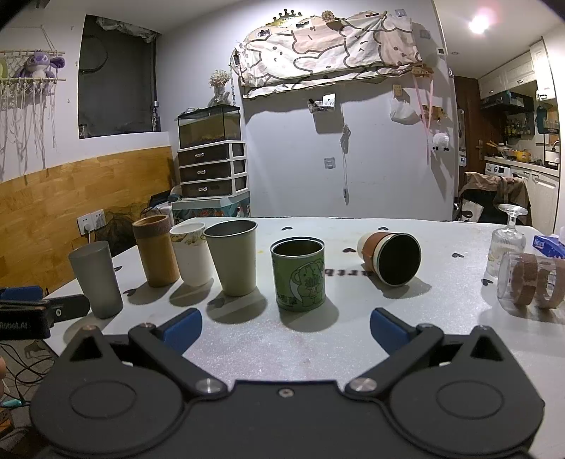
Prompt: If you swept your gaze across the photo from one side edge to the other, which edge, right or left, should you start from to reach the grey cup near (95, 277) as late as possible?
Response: right

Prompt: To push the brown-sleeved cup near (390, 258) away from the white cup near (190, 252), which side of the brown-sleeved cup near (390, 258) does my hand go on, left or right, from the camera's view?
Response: left

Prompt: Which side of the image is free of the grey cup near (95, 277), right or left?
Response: right

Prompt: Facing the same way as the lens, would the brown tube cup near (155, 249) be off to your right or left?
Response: left

